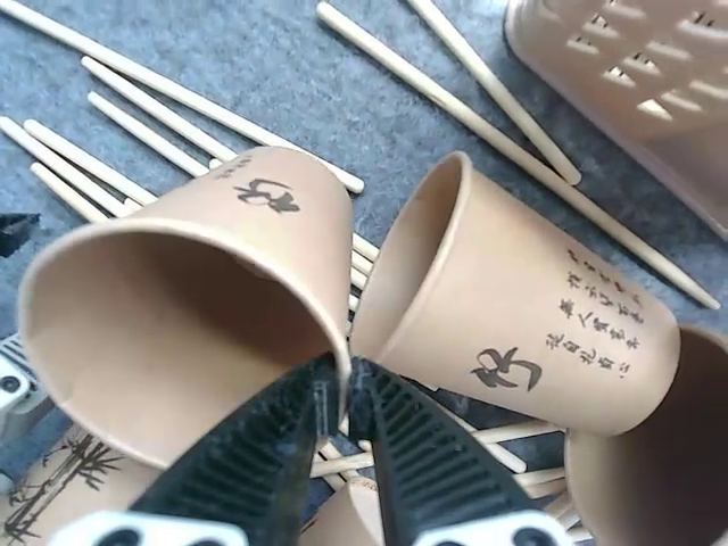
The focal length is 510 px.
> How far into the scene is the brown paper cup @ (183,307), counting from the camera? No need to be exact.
About 0.16 meters
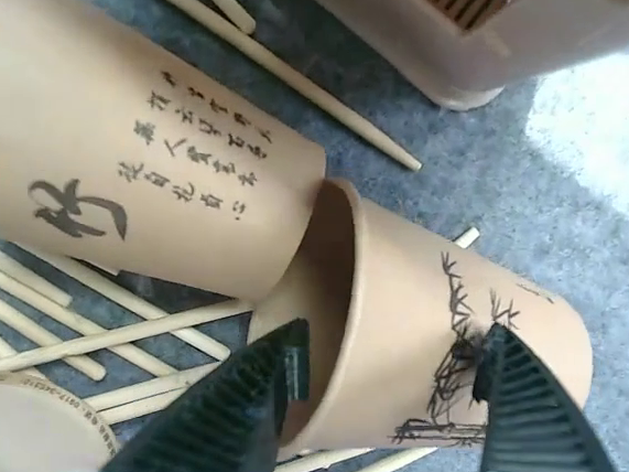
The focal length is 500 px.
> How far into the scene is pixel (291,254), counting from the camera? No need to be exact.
About 0.13 meters
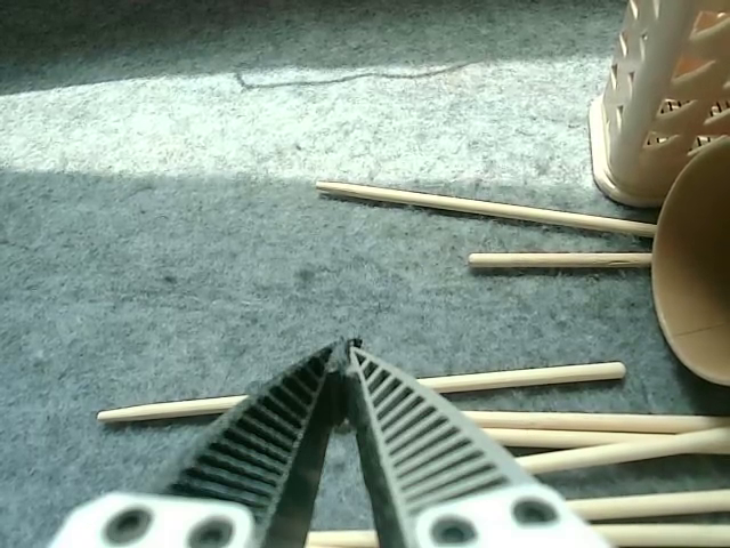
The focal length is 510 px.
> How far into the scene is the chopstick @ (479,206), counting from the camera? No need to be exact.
About 0.22 meters
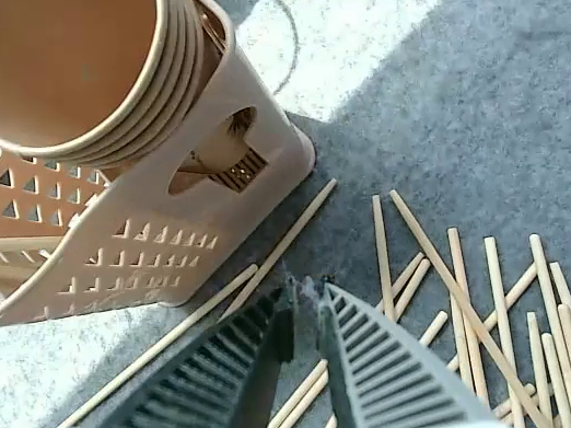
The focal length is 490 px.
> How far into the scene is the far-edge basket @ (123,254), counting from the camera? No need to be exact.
About 0.21 meters
